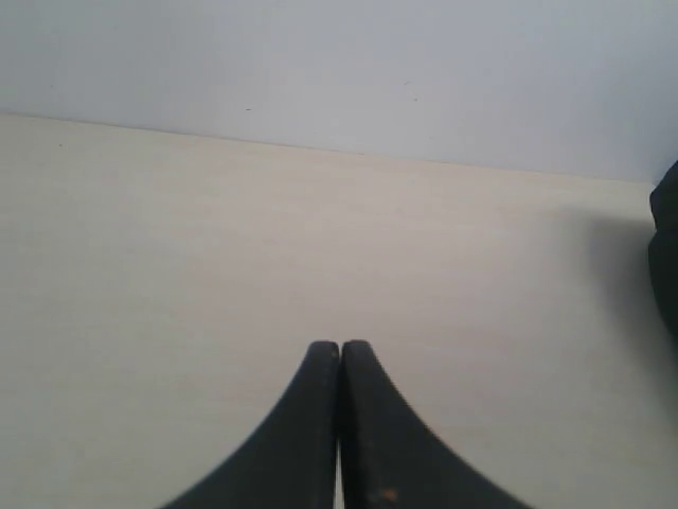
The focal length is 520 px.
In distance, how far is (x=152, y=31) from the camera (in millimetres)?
618

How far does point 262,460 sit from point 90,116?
2.318ft

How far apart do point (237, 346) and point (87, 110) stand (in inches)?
17.89

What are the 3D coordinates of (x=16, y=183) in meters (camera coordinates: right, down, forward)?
(-0.321, -0.051, 0.529)

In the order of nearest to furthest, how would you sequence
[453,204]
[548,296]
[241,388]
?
[241,388]
[548,296]
[453,204]

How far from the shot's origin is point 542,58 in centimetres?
62.7

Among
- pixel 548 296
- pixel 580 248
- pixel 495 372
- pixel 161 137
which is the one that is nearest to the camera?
pixel 495 372

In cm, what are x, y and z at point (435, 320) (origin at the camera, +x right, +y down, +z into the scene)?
(8.1, 7.1, 42.9)

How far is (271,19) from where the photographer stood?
607mm

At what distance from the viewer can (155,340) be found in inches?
14.77

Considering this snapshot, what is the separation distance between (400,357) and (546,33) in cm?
43.8

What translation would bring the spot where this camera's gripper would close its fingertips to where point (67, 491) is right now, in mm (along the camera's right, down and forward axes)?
(-145, 102, 159)

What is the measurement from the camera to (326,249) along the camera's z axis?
49.6 centimetres

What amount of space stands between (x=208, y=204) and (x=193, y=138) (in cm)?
16.7

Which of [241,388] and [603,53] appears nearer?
[241,388]

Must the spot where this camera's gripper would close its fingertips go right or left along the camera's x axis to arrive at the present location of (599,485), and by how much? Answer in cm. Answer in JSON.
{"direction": "right", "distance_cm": 15.8}

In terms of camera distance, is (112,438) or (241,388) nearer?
(112,438)

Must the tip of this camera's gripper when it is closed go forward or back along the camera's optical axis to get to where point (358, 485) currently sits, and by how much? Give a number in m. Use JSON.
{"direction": "back", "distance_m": 0.046}

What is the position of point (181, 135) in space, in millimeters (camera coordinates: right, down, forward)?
(-200, -128, 677)

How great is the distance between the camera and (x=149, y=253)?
1.508 ft

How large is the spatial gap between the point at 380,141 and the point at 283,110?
13.3cm

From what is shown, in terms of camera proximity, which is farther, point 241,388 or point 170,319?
point 170,319

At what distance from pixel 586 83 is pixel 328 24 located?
32.1 centimetres

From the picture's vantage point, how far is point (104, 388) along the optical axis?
336 millimetres

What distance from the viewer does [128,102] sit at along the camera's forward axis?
2.190 ft

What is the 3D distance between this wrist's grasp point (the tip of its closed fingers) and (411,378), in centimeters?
26.8

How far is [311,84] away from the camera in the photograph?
0.650 m
